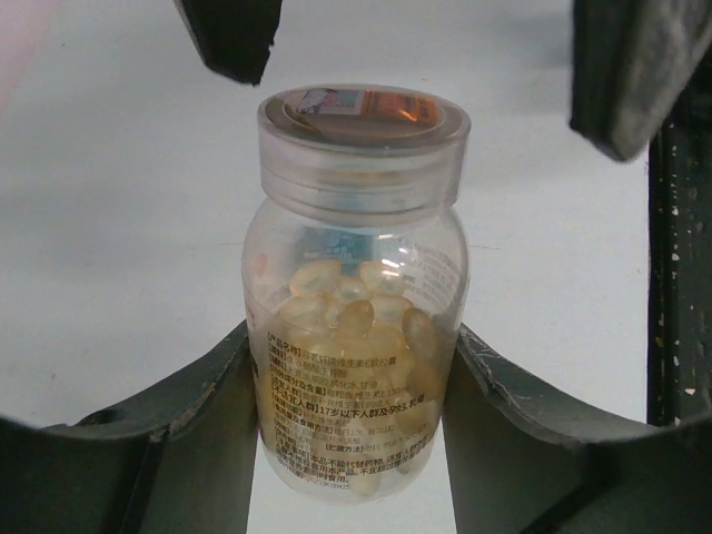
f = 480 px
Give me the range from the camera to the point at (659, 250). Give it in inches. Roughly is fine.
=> About 12 in.
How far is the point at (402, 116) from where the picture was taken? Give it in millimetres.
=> Roughly 83 mm from the viewpoint.
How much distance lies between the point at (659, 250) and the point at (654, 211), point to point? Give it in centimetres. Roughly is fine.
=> Looks like 3 cm.
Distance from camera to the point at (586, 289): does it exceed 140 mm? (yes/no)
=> Yes
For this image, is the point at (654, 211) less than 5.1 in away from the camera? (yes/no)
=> No
